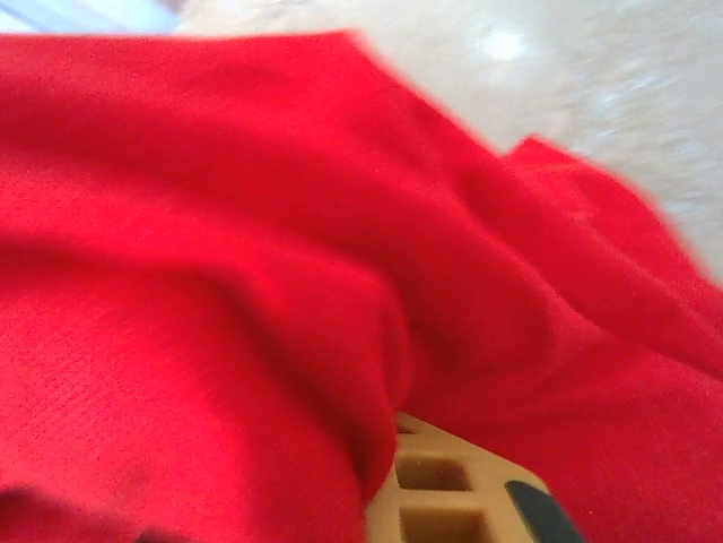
Please tell me the depth of the surface at 671,300 as seen from the camera. Tell me briefly.
Answer:
Approximately 12.9 centimeters.
How far is the surface at 689,140 from me, looking through this camera? Tell me briefly.
Answer:
Roughly 19.2 centimeters.
Give me the range from the camera to the surface at 642,126. Tell me briefly.
Answer:
Depth: 20.4 centimeters.
Depth of the surface at 629,23 from the viewer? Tell me briefly.
Answer:
21.6 centimeters.
What's the difference between how far the surface at 475,89 is and how far the surface at 532,154 is from the camera? Answer in a sentence.
Answer:
The surface at 475,89 is farther by 6.1 centimeters.
